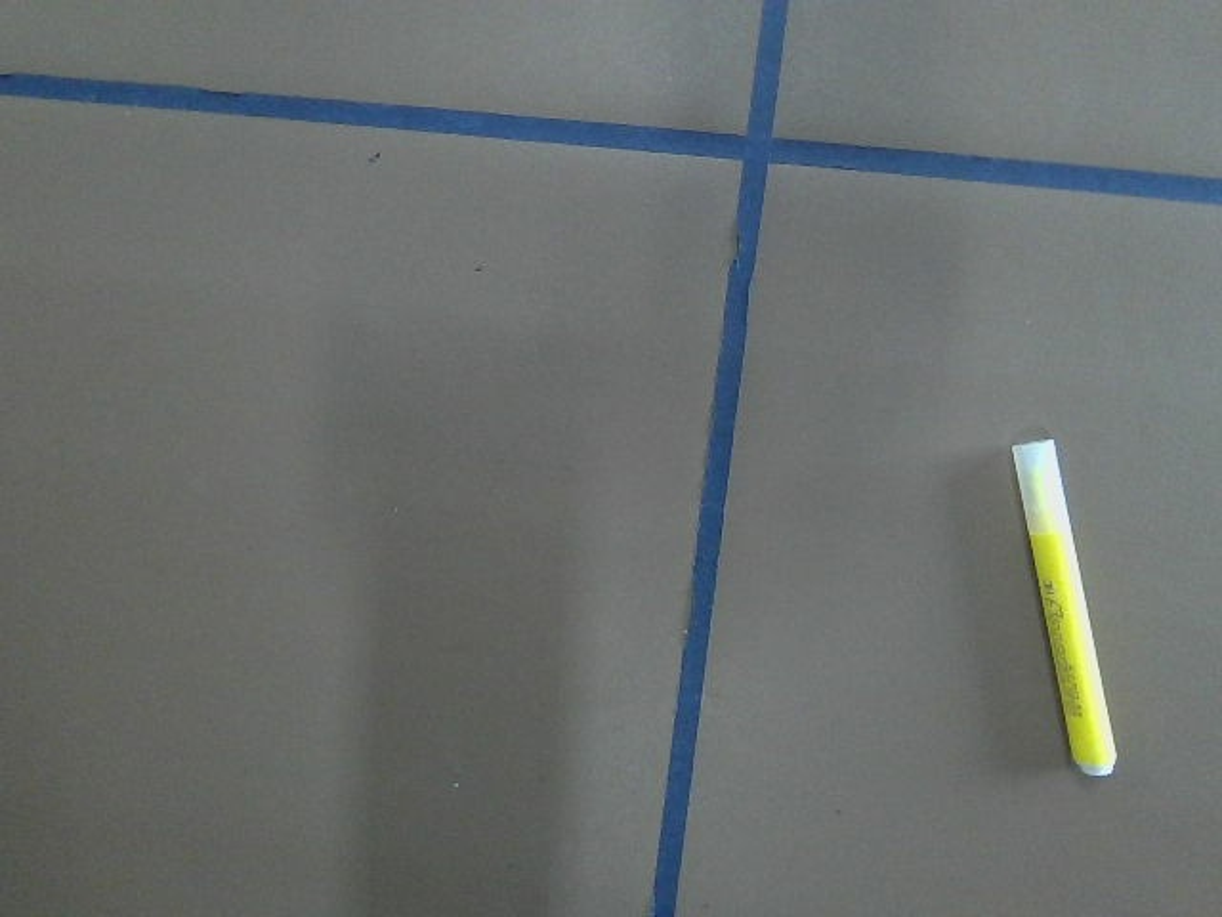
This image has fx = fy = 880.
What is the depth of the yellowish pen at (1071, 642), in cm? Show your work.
Physical size ≈ 13.4 cm
Endpoints: (1033, 442), (1097, 773)
Size in pixels = sqrt((1097 - 1033)^2 + (773 - 442)^2) = 337 px
Distance = focal length * physical size / size in pixels = 880 * 13.4 / 337 = 35.0 cm
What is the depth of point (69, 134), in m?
0.384
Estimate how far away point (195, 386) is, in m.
0.381
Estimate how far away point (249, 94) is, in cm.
37.7
